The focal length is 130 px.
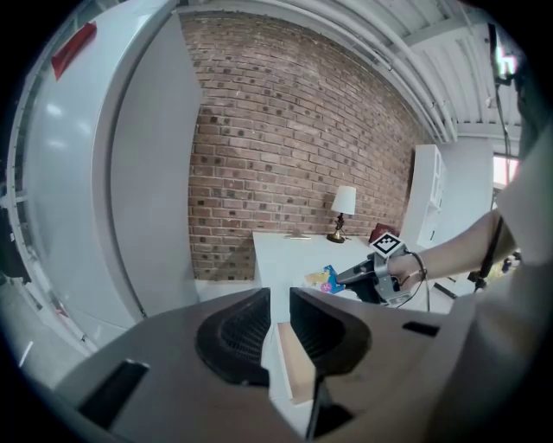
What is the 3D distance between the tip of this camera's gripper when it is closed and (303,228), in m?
0.826

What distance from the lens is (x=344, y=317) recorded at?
5.2 centimetres

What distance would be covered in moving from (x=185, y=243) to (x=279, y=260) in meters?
0.497

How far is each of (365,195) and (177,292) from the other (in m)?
1.450

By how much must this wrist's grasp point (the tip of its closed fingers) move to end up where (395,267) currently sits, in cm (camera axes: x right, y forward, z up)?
(23.8, 10.0, -4.4)

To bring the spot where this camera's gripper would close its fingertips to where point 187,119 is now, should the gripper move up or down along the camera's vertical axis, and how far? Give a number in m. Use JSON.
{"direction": "up", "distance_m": 0.491}

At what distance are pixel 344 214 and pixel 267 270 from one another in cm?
81.2

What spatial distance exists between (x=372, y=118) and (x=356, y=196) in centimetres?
75.3

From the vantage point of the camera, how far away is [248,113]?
608 millimetres

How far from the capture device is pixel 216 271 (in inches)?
32.49

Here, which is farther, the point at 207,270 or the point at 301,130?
the point at 207,270

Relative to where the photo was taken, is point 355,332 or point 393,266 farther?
point 393,266

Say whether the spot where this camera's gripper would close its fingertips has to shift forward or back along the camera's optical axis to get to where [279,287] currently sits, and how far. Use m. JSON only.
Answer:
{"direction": "forward", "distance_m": 0.283}

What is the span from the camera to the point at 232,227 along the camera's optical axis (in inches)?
30.44

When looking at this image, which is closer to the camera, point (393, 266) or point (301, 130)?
point (393, 266)

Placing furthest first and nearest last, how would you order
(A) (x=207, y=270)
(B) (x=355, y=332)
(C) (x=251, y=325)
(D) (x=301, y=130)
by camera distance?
1. (A) (x=207, y=270)
2. (D) (x=301, y=130)
3. (C) (x=251, y=325)
4. (B) (x=355, y=332)

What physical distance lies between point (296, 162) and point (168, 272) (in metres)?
0.871

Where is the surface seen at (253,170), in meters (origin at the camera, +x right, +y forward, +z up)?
(-0.144, 0.715, 0.300)

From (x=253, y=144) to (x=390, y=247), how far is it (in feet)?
2.538

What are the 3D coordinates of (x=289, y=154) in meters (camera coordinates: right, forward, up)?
(0.070, 0.744, 0.414)

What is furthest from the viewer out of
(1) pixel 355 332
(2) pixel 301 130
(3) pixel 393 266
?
(2) pixel 301 130

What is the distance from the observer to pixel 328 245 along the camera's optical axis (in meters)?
0.791

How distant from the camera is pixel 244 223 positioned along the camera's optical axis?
0.790 meters

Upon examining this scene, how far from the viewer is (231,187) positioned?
0.708m

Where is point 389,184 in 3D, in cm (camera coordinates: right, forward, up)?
(113.4, 106.5, 37.9)

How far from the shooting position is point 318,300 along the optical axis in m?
0.076

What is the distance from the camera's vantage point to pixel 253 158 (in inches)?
27.39
